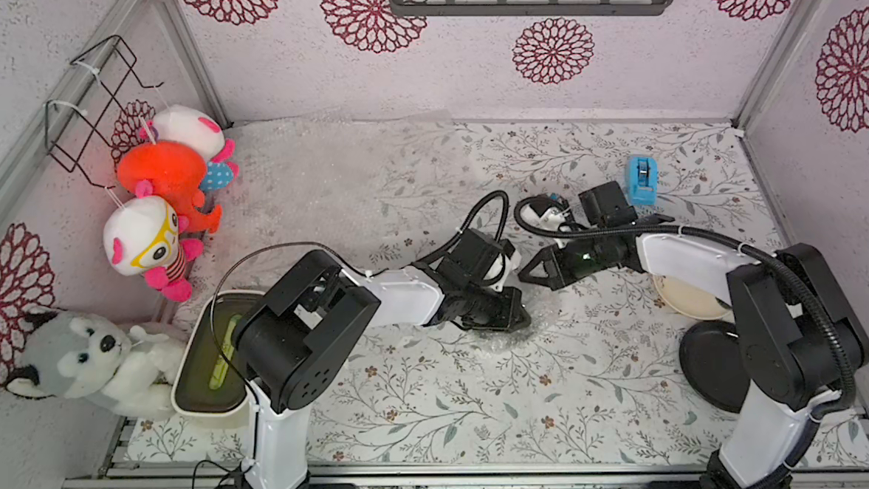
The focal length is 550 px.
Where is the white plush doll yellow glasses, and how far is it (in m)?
(141, 236), 0.814 m
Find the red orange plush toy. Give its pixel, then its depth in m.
(170, 171), 0.912 m
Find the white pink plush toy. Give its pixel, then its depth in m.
(192, 127), 0.961 m
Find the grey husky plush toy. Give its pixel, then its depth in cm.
(131, 371), 77.2 cm
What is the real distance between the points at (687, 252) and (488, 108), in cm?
71.0
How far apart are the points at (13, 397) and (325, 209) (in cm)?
53.8
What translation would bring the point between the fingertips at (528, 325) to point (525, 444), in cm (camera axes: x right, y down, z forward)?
-1.7, 14.9, -10.3
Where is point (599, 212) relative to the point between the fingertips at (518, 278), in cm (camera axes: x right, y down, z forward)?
10.5, -11.8, -11.9
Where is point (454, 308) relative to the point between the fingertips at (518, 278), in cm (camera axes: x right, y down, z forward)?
-10.6, 0.8, -17.5
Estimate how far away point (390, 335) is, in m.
0.929
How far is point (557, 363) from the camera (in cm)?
89.8
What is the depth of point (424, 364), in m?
0.896
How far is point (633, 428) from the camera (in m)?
0.834
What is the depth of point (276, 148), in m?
1.196
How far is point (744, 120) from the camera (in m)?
1.260
